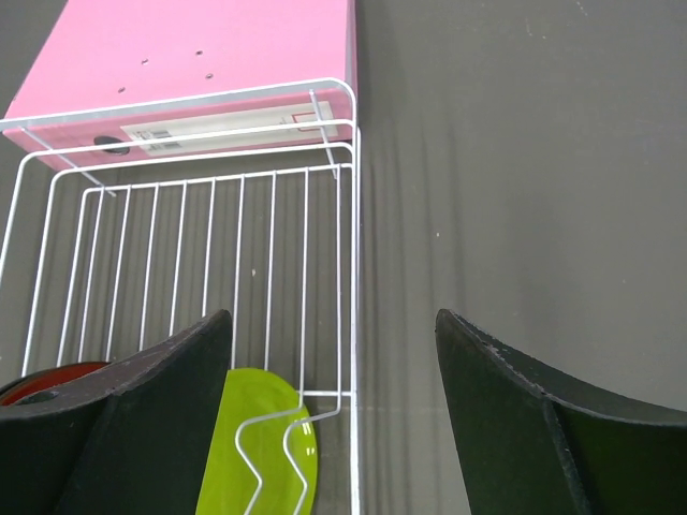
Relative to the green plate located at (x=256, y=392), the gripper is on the right.
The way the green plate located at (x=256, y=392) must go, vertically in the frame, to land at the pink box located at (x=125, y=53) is up.
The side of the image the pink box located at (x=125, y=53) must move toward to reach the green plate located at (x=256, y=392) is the right.
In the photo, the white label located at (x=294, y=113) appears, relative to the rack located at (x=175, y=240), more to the right.
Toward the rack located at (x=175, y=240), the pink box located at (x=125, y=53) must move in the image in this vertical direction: down.
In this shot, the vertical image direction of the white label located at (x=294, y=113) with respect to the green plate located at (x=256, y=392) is up.
